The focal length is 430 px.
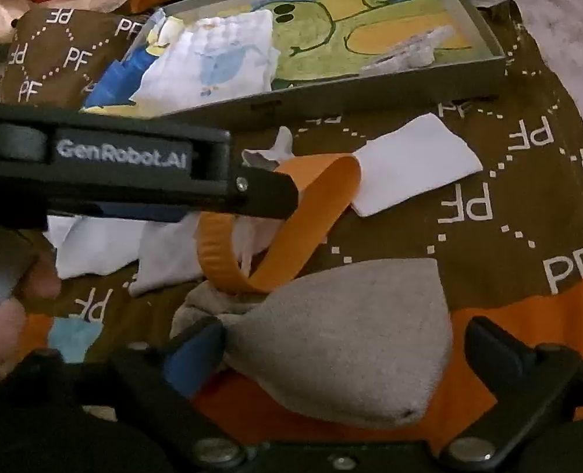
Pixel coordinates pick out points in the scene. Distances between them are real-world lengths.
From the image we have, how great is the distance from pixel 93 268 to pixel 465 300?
222mm

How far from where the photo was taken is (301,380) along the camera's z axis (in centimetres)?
12.4

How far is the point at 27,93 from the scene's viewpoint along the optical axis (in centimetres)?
44.1

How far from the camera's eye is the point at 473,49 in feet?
1.111

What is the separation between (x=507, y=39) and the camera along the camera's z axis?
345mm

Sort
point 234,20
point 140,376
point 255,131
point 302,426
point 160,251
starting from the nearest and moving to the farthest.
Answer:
point 140,376
point 302,426
point 160,251
point 255,131
point 234,20

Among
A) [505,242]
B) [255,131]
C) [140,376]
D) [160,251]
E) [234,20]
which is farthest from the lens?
[234,20]

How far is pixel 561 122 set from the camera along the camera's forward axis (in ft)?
0.823

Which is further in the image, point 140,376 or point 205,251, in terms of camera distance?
point 205,251

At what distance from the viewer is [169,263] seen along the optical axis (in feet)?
0.827

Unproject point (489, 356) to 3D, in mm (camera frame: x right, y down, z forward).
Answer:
(54, 34, 110)

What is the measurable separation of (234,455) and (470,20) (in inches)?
16.87

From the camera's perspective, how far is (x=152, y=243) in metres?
0.265

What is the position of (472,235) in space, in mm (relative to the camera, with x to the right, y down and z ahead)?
(92, -1, 212)

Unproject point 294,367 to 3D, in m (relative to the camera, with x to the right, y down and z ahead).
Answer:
(0.000, 0.038, 0.125)

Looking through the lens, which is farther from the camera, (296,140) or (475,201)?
(296,140)

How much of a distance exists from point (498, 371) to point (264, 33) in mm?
340

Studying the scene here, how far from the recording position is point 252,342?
138mm

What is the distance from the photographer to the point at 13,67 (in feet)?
1.421

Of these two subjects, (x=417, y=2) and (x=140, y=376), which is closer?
(x=140, y=376)

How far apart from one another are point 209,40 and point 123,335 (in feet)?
0.882

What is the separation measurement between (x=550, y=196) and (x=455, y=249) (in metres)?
0.069

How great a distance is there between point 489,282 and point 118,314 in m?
0.202
